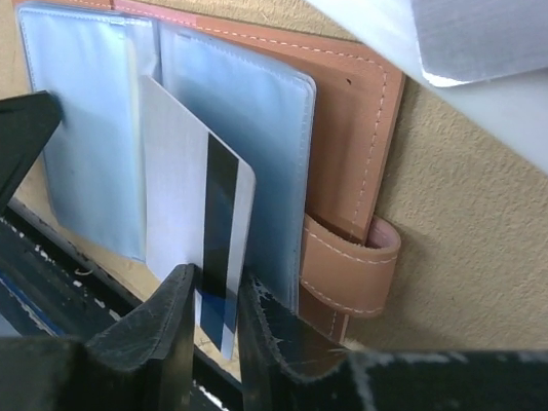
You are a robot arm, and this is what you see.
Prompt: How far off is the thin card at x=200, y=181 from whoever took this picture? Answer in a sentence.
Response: The distance between the lens and the thin card at x=200, y=181 is 0.126 metres.

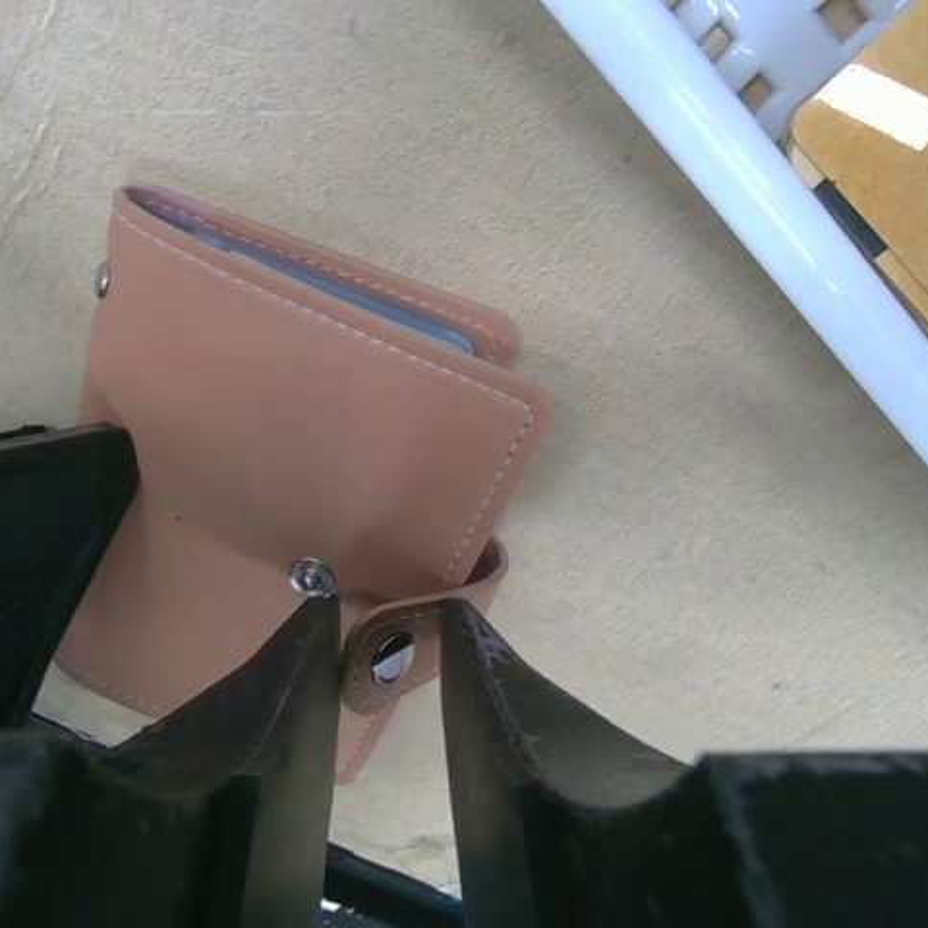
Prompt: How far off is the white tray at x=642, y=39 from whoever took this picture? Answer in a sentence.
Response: The distance between the lens and the white tray at x=642, y=39 is 0.088 metres.

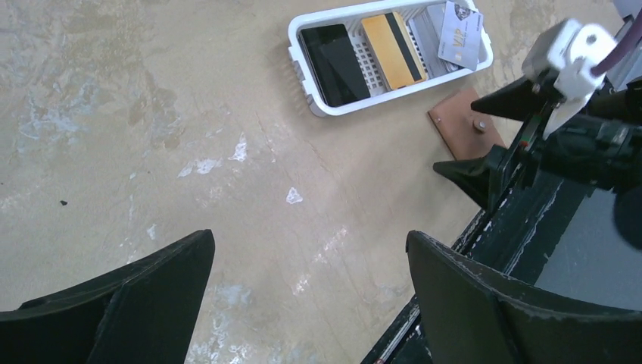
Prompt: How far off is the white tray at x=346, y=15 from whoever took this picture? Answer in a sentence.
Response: The distance between the lens and the white tray at x=346, y=15 is 0.342 metres.

